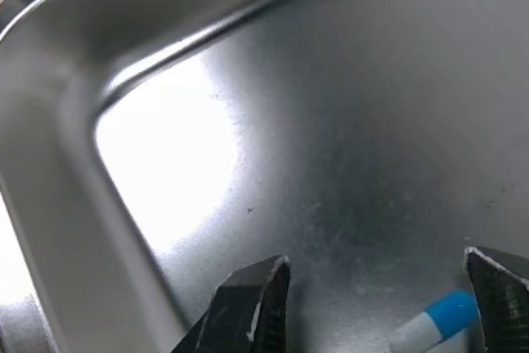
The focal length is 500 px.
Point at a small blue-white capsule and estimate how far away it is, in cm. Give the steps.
Pixel: (447, 317)
Opposite edges: (390, 351), (474, 300)
Size in the image = sqrt((474 - 390)^2 + (351 - 300)^2) = 98 px
Physical size: about 2.1 cm
Distance from the camera = focal length * physical size / size in the image = 500 * 2.1 / 98 = 10.7 cm
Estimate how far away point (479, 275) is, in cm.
10.9
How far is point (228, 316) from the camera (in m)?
0.083
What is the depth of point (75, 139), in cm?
13.8
